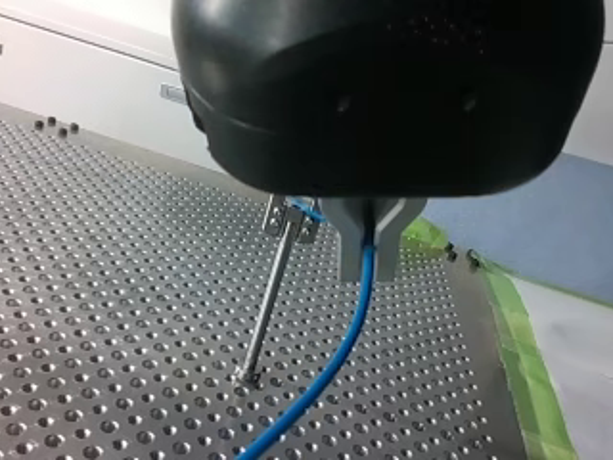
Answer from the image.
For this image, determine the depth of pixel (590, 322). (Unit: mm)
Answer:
About 653 mm from the camera.
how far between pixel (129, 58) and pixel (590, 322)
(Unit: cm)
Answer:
It comes to 95.8 cm.
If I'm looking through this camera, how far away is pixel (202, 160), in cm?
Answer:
Depth: 123.0 cm.
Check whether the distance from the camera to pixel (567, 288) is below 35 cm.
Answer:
nope
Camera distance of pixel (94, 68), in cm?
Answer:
About 118.6 cm from the camera.
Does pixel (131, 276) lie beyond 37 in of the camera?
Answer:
nope
